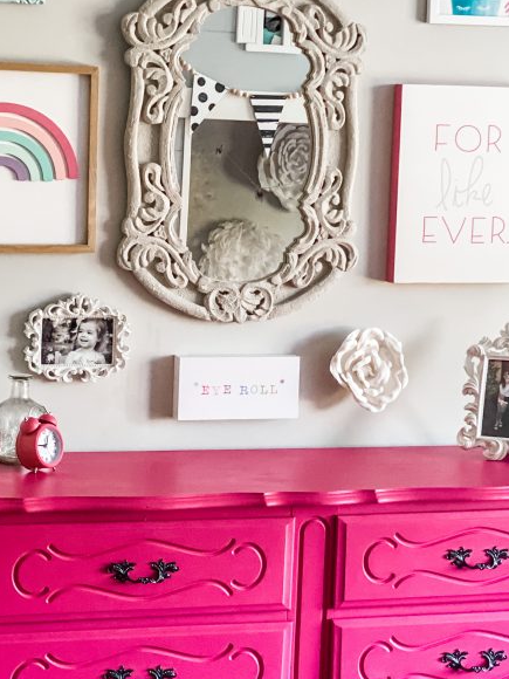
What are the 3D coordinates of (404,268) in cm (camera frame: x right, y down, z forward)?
(32, -15, 306)

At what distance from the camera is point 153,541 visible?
254 centimetres

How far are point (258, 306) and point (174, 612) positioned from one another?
72 centimetres

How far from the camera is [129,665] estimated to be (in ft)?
8.36

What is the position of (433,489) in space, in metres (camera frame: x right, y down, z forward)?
(0.34, 0.28, 2.68)

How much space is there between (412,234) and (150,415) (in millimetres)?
684

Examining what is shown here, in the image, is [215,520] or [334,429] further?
[334,429]

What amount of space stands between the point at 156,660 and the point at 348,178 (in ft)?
3.60

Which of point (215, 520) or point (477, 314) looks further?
point (477, 314)

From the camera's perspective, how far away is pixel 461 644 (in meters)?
2.73

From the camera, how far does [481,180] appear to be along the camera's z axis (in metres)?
3.09

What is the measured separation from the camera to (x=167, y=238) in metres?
2.92

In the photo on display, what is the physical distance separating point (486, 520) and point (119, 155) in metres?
1.04

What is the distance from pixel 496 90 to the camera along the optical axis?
3073 mm

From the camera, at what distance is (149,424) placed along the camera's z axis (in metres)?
2.97

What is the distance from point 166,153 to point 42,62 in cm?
31

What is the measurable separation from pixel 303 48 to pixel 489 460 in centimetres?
94

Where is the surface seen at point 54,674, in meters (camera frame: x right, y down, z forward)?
(-0.36, 0.60, 2.51)

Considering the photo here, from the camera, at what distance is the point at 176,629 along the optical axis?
2569mm

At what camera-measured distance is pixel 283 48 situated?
2.95 meters
